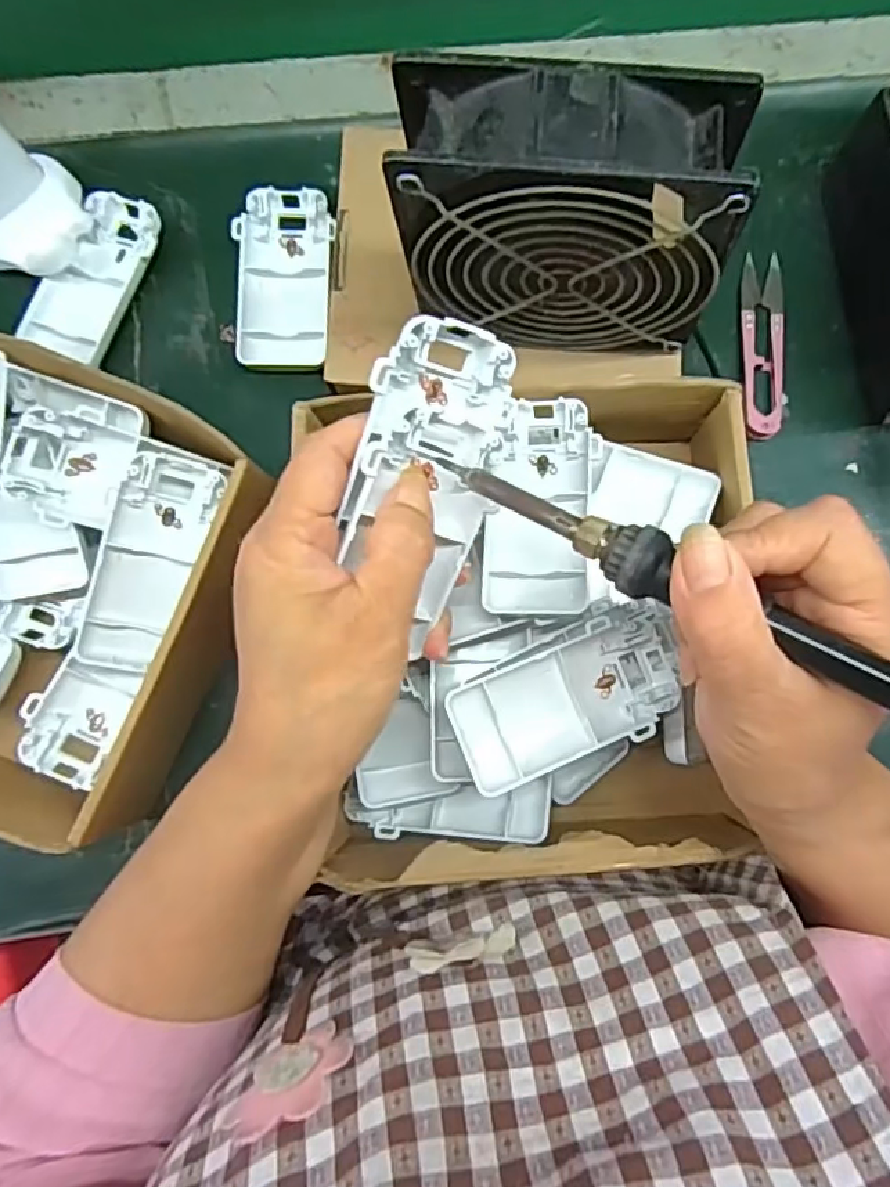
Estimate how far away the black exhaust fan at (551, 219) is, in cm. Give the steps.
Edge pixels: (387, 192), (757, 192)
Physical size ≈ 14.2 cm
Apparent size = 757 - 387 = 370 px
Focal length ≈ 770 px
Distance from the camera = focal length * physical size / apparent size = 770 * 14.2 / 370 = 29.6 cm
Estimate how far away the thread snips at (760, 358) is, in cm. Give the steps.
Edge pixels: (749, 253), (754, 441)
Physical size ≈ 9.9 cm
Apparent size = sqrt((754 - 749)^2 + (441 - 253)^2) = 188 px
Distance from the camera = focal length * physical size / apparent size = 770 * 9.9 / 188 = 40.5 cm
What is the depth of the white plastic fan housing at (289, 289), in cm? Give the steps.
Edge pixels: (284, 189), (278, 370)
Physical size ≈ 9.4 cm
Apparent size = sqrt((284 - 278)^2 + (370 - 189)^2) = 181 px
Distance from the camera = focal length * physical size / apparent size = 770 * 9.4 / 181 = 40.0 cm
